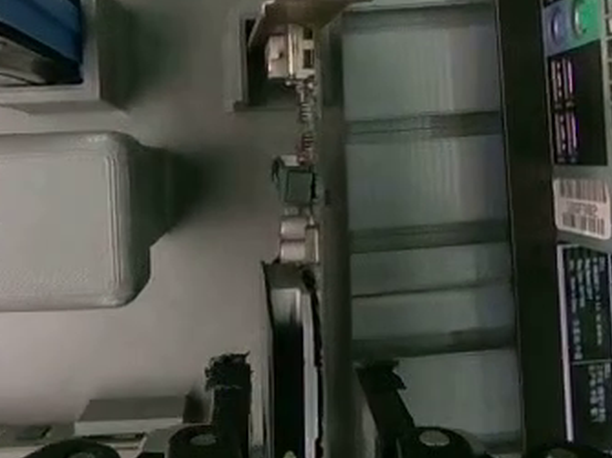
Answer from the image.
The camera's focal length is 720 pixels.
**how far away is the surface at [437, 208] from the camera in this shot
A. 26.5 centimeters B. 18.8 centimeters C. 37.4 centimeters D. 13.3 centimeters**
A. 26.5 centimeters

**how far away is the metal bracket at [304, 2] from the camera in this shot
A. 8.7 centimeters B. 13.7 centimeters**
B. 13.7 centimeters

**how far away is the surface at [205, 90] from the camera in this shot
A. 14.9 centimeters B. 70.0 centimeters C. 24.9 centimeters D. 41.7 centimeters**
C. 24.9 centimeters

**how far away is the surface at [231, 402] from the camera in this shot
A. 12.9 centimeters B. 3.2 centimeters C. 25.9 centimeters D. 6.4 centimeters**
A. 12.9 centimeters

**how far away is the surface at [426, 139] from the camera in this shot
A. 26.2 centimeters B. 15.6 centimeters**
A. 26.2 centimeters

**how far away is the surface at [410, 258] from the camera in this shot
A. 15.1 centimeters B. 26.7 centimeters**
B. 26.7 centimeters

